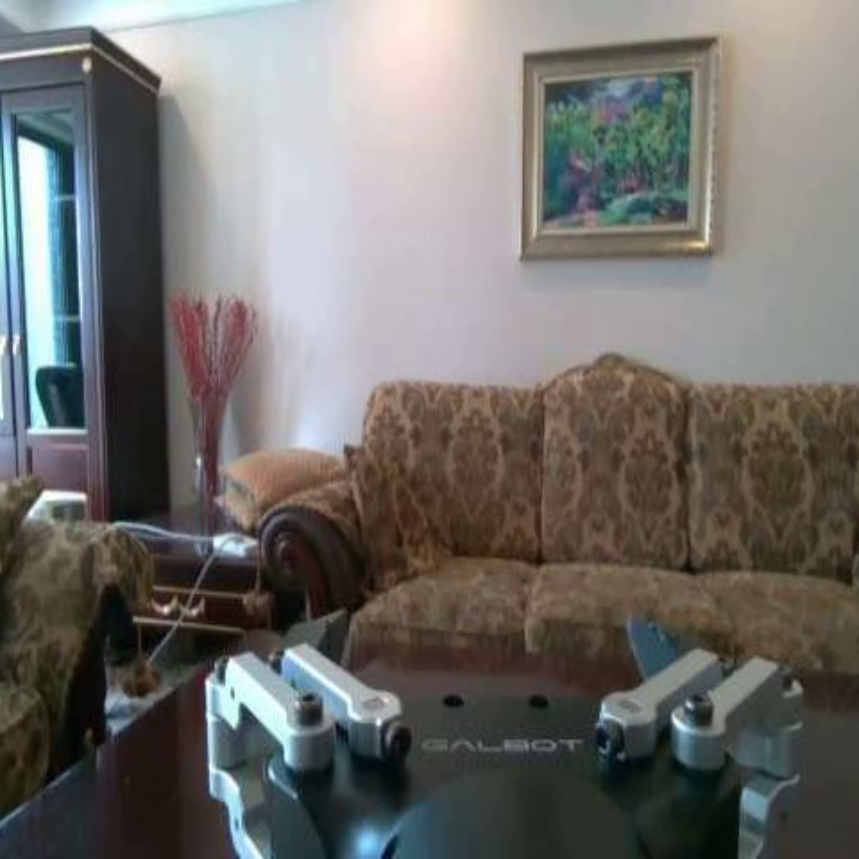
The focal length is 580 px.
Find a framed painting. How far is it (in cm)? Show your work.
Pixel: (620, 120)
Edges: (523, 147), (714, 147)
Size in the image = 714 − 523 = 191 px
True size ≈ 78.3 cm
Depth = focal length × true size ÷ size in the image = 580 × 78.3 ÷ 191 = 237.8 cm
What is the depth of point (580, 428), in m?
2.260
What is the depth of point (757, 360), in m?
2.396
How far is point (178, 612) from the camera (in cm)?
204.8
